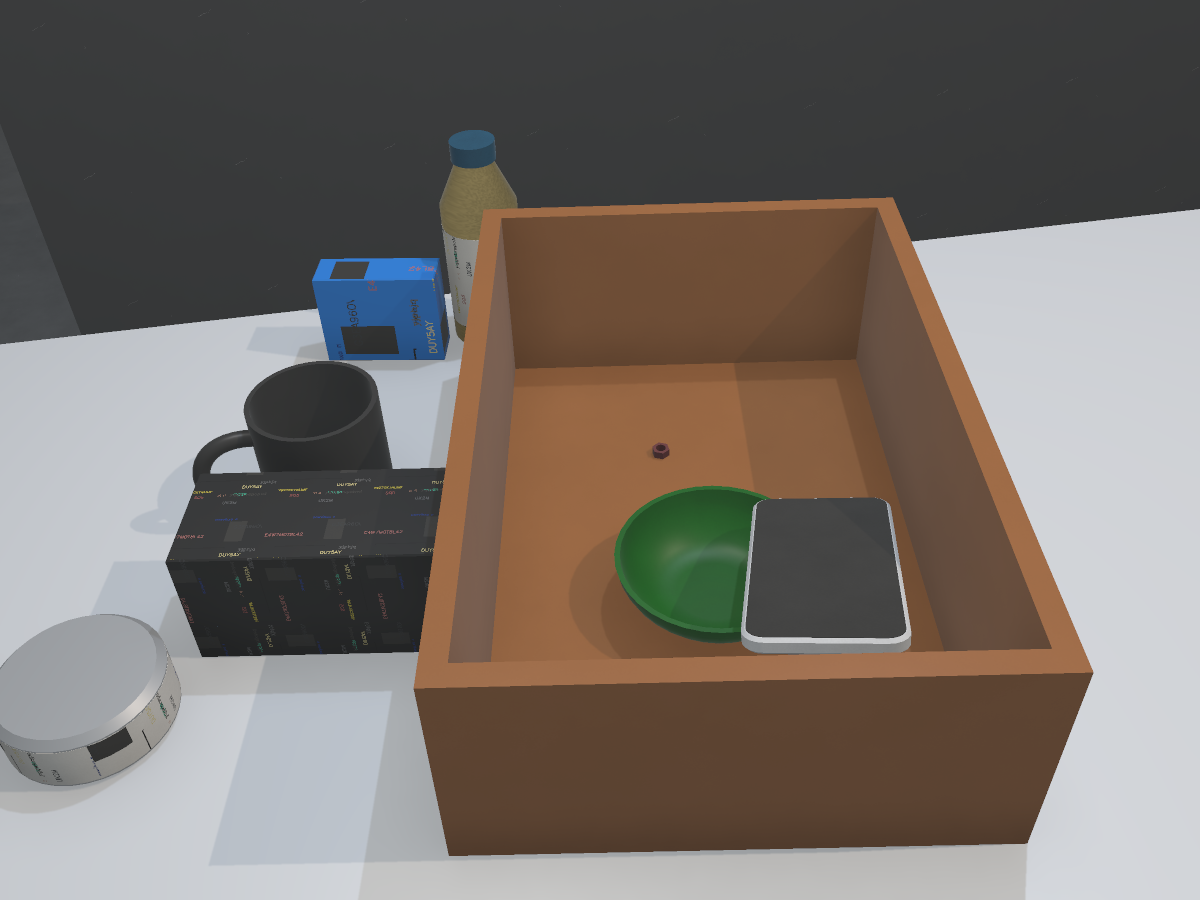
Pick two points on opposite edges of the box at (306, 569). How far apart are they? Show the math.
Actual span ≈ 9.7 cm
Edges: (304, 471), (308, 654)
Apparent span = √((308 − 304)² + (654 − 471)²) = 183 px
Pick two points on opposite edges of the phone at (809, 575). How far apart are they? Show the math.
Actual span ≈ 7.2 cm
Edges: (746, 577), (901, 574)
Apparent span = √((901 − 746)² + (577 − 574)²) = 155 px
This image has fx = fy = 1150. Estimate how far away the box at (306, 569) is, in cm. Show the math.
Depth = focal length × actual span ÷ apparent span = 1150 × 9.7 ÷ 183 = 61.0 cm
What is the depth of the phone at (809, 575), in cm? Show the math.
Depth = focal length × actual span ÷ apparent span = 1150 × 7.2 ÷ 155 = 53.4 cm
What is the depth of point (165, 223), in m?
1.143
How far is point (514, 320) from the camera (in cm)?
77.3
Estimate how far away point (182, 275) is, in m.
1.182
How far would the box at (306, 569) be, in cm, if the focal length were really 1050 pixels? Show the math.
Depth = focal length × actual span ÷ apparent span = 1050 × 9.7 ÷ 183 = 55.7 cm
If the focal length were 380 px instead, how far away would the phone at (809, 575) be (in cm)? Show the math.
Depth = focal length × actual span ÷ apparent span = 380 × 7.2 ÷ 155 = 17.7 cm
